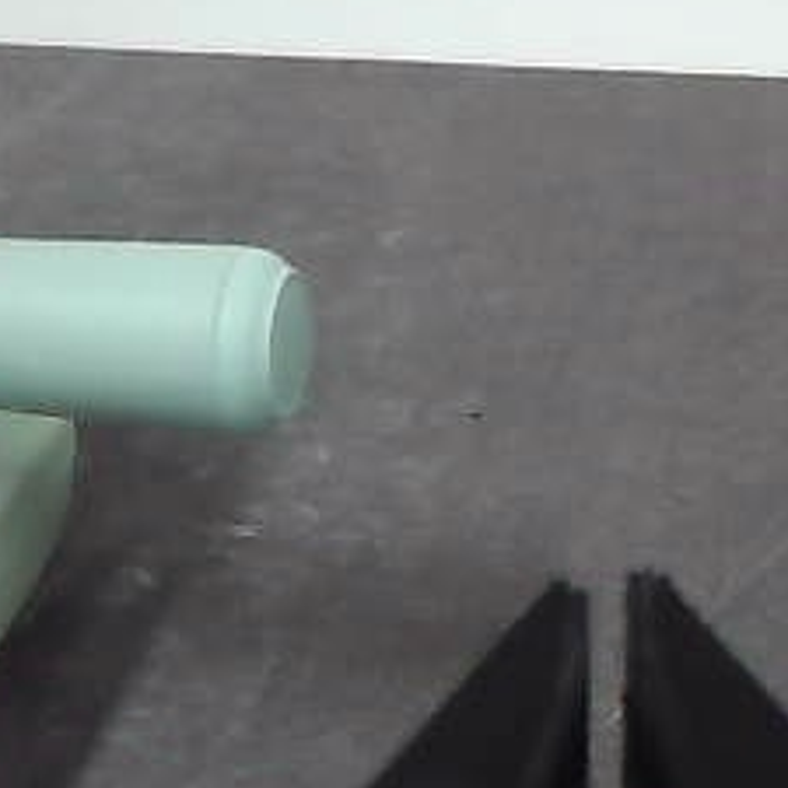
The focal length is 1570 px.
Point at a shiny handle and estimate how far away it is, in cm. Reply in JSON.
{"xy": [169, 330], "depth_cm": 24.9}
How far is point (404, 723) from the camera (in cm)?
33.6
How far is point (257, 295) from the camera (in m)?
0.25
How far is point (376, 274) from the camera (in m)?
0.53
